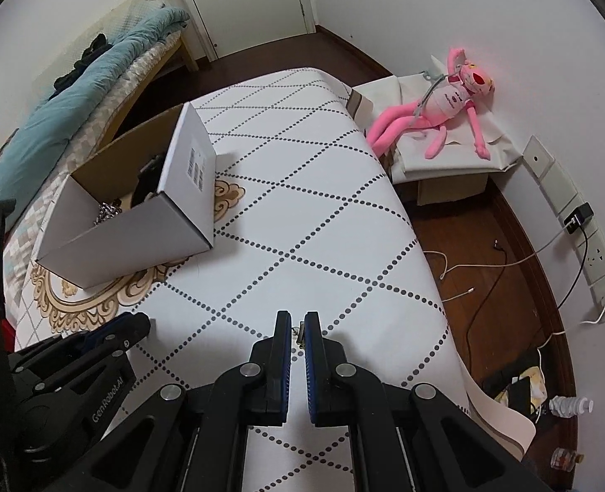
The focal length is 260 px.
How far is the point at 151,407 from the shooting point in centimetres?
5.0

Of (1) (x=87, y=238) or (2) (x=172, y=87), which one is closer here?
(1) (x=87, y=238)

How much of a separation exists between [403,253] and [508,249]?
65.3 cm

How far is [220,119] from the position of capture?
286 millimetres

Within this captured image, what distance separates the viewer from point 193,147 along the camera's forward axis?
0.184m

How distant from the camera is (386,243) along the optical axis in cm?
16.7

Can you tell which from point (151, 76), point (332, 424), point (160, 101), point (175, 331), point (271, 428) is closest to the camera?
point (332, 424)

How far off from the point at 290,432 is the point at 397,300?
0.103 metres

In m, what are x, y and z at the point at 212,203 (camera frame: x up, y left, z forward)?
(0.036, 0.076, 0.209)

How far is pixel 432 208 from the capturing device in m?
0.663

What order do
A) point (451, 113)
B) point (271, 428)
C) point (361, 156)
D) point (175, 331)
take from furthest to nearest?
point (451, 113) > point (361, 156) > point (175, 331) > point (271, 428)

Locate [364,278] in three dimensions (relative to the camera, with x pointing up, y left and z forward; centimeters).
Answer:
(-2.0, -4.0, 15.9)

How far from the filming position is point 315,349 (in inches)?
3.36

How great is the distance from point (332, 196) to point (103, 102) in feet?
2.913

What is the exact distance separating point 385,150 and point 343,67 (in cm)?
100.8

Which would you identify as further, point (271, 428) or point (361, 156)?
point (361, 156)

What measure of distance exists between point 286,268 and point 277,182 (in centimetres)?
8.0

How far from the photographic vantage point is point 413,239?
0.168 metres

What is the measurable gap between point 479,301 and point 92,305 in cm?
73.6

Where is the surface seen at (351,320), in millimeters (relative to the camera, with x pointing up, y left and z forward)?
(-45, -29, 149)

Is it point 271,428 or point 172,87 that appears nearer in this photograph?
point 271,428

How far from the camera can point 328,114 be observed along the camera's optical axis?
24.7cm

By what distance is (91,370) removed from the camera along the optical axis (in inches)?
3.24
